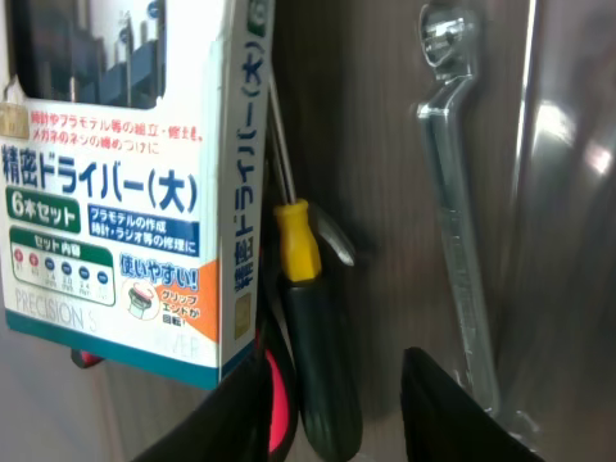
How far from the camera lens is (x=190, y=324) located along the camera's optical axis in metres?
0.11

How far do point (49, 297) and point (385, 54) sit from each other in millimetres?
124

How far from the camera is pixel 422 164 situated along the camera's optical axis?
0.14 metres

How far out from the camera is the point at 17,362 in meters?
0.18

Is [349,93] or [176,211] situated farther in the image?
[349,93]

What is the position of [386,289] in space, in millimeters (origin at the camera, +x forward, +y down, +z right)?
(157, 22, 30)

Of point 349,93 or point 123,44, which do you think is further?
point 349,93

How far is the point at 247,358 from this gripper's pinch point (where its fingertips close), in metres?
0.02

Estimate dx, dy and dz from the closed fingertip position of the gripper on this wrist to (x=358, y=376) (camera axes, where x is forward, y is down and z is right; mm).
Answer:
(74, 25, 15)

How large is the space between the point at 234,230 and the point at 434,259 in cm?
8.2

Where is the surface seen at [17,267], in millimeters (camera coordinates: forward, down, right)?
(125, 11, -84)

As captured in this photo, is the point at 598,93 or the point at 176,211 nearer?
the point at 176,211

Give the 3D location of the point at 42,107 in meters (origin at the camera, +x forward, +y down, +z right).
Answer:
(0.109, -0.031, -0.067)

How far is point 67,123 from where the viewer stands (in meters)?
0.11

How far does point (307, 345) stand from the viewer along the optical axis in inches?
5.23

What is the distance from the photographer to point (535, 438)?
171mm

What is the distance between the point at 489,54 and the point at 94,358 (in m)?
0.15

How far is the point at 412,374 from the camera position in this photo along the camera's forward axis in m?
0.08

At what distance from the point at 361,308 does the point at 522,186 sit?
73 millimetres

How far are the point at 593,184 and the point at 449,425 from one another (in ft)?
0.39

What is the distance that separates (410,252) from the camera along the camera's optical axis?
0.15 m

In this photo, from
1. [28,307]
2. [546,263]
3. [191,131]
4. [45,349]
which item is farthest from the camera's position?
[45,349]

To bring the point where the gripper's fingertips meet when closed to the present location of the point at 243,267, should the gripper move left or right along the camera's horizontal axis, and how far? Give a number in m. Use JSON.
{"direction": "left", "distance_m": 0.022}

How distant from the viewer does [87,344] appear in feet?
0.40

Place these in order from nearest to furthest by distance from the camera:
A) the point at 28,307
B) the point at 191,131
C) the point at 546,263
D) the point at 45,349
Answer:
the point at 191,131, the point at 28,307, the point at 546,263, the point at 45,349

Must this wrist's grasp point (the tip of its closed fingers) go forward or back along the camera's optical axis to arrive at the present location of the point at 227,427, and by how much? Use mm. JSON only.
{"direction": "back", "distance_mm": 31}

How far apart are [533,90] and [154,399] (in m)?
0.19
